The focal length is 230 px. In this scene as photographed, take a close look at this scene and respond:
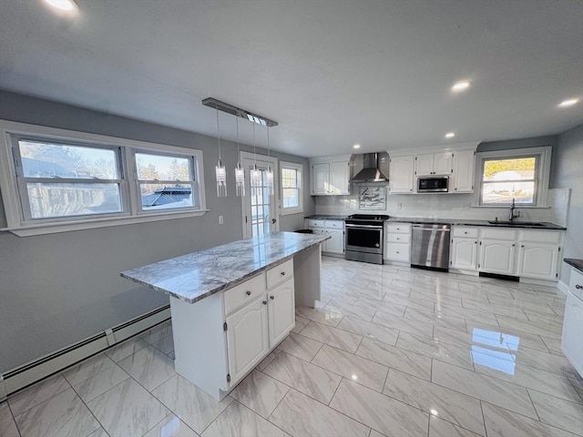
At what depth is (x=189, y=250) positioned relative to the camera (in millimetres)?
3145

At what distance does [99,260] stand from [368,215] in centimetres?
474

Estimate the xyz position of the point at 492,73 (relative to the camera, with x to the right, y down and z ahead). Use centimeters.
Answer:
(141, -102, 163)

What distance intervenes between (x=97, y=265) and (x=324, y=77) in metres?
2.68

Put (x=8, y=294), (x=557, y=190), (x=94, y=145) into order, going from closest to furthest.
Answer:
(x=8, y=294), (x=94, y=145), (x=557, y=190)

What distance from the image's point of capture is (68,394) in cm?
181

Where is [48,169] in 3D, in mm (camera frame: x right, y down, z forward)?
(-2135, -429, 2043)

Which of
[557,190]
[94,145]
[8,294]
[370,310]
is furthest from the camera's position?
[557,190]

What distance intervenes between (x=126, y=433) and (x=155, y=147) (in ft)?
8.51

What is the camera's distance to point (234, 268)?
187 centimetres

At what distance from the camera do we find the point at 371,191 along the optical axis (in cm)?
537

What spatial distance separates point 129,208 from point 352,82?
8.28ft

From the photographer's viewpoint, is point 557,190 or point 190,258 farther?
point 557,190

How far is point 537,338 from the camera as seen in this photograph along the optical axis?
237 cm

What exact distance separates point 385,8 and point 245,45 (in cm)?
73

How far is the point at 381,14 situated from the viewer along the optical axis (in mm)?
1092

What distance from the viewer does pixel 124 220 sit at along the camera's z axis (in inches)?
97.1

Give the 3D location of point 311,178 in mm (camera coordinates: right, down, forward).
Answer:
(509, -984, 5766)

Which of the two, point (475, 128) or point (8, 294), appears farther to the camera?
point (475, 128)

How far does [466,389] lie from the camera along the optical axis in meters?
1.78

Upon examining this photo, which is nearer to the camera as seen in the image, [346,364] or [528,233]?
[346,364]

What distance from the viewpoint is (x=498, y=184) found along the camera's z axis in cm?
414

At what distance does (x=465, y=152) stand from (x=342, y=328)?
3781 millimetres
